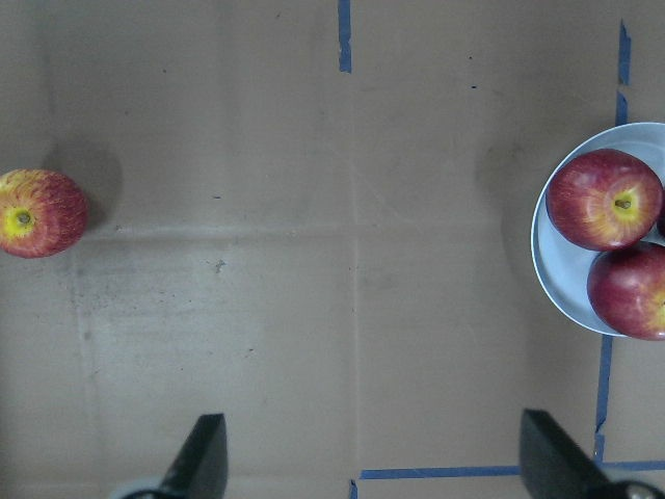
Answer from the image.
Which gripper side, left or right, should face away from the apple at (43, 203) for a sideways push, as the camera sees it? right
To come at the apple from its side facing the gripper, should you approach it from its right or left, in the camera's view? right
